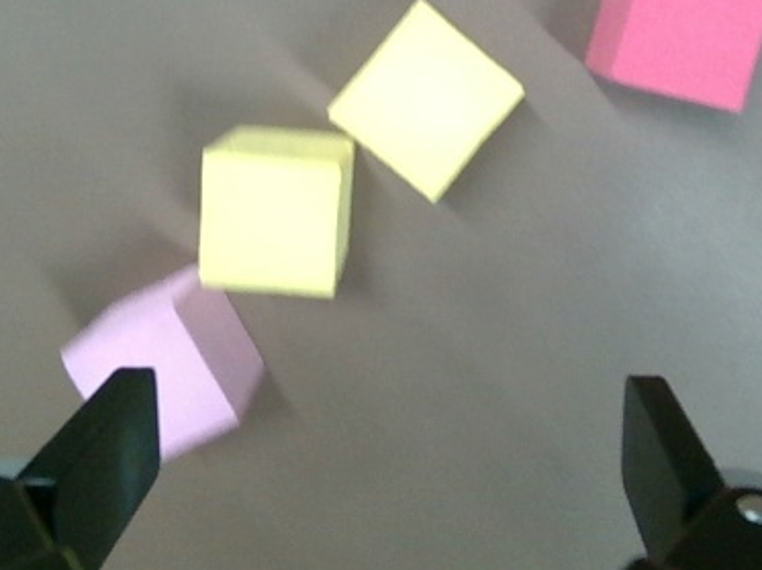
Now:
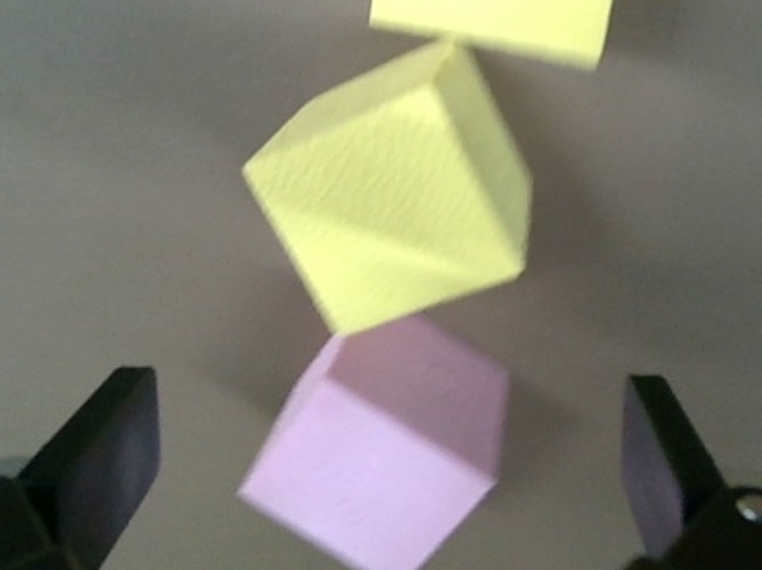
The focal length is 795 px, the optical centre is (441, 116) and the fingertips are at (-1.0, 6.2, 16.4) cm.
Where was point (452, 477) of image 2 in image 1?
[215, 400]
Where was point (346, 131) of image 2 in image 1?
[276, 162]
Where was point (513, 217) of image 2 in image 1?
[339, 261]
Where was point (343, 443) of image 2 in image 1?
[155, 348]
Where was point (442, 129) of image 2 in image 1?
[334, 193]
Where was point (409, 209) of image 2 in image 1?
[287, 227]
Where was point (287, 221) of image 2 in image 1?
[208, 197]
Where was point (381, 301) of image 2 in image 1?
[237, 271]
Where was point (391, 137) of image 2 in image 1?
[300, 180]
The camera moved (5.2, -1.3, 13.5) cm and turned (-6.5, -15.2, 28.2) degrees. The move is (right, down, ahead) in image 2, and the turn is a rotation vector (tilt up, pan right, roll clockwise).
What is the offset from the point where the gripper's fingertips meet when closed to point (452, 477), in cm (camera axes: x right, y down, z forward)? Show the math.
In image 1: (215, 400)
Lens distortion: small
With the camera's turn undone = (215, 400) rotated by (6.5, 15.2, -28.2) degrees = (558, 320)
Shift in y = 320 - 477 = -157 px
Pixels from centre = 320 - 116 = 204 px
Depth = (focal length * move down - pixels from centre * move ahead) / shift = (795 * (-1.3) - 204 * 13.5) / (-157) = (-1033.5 - 2754) / (-157) = -3787.5 / (-157) = 24.1 cm
Right of the camera = (x - centre x) * depth / focal length = (452 - 441) * 24.1 / 795 = 0.3 cm
Down from the camera = (y - centre y) * depth / focal length = (477 - 116) * 24.1 / 795 = 10.9 cm
From the fingertips = (right, down, depth) - fingertips = (0.3, 10.9, 24.1) - (-1.0, 6.2, 16.4) = (1.3, 4.7, 7.7) cm
Is that point where the fingertips would close? no
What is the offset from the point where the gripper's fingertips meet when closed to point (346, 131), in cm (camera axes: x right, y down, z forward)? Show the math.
In image 1: (276, 162)
Lens distortion: small
With the camera's turn undone = (276, 162) rotated by (6.5, 15.2, -28.2) degrees = (500, 95)
Shift in x = 500 - 346 = 154 px
Pixels from centre = 500 - 441 = 59 px
Depth = (focal length * move right - pixels from centre * move ahead) / shift = (795 * 5.2 - 59 * 13.5) / 154 = (4134 - 796.5) / 154 = 3337.5 / 154 = 21.7 cm
Right of the camera = (x - centre x) * depth / focal length = (346 - 441) * 21.7 / 795 = -2.6 cm
Down from the camera = (y - centre y) * depth / focal length = (131 - 116) * 21.7 / 795 = 0.4 cm
From the fingertips = (right, down, depth) - fingertips = (-2.6, 0.4, 21.7) - (-1.0, 6.2, 16.4) = (-1.6, -5.8, 5.3) cm
Is that point where the fingertips would close? no
